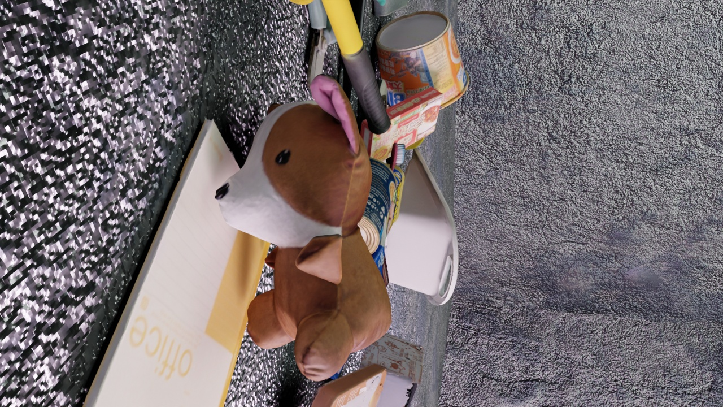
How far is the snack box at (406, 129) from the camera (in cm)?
77.6
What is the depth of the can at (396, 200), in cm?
76.6
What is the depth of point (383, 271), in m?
0.64
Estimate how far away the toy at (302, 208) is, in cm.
38.0
